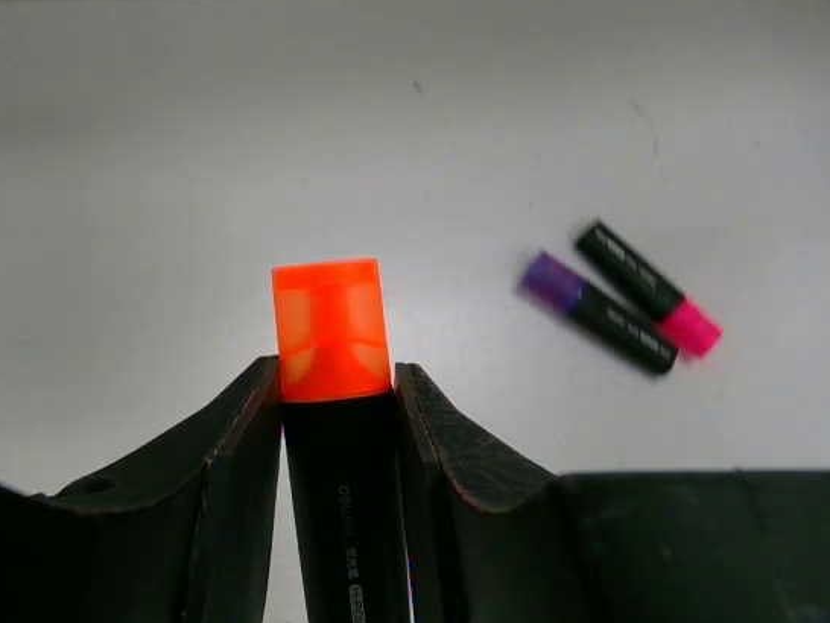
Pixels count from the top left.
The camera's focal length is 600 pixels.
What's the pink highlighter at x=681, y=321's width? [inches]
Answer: 0.9 in
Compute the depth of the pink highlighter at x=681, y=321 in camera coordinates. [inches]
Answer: 14.3 in
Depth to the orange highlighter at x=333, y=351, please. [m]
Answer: 0.134 m
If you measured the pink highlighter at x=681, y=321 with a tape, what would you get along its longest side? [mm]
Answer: 104 mm
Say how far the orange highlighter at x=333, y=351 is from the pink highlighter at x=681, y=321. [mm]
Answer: 305 mm
